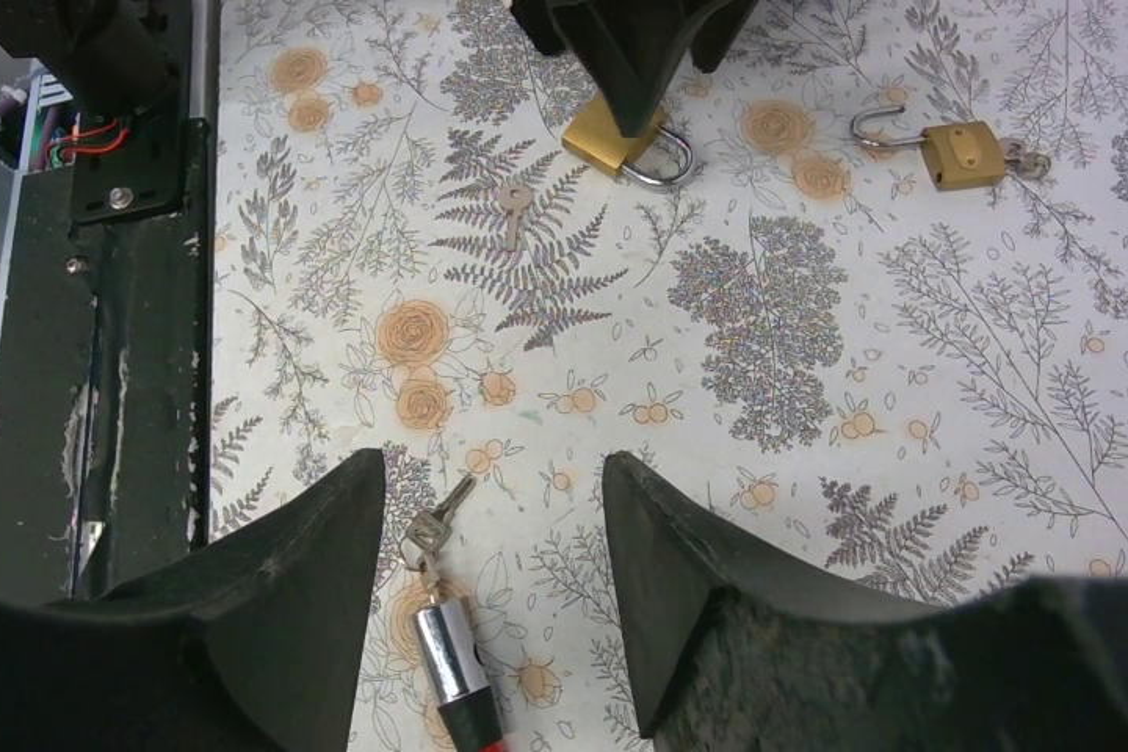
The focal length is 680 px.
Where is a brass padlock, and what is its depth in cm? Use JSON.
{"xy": [594, 141], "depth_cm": 38.0}
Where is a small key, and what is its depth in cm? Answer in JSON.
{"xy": [516, 195], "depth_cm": 38.9}
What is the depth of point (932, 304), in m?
0.336
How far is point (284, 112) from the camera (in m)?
0.433
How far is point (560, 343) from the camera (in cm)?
35.3
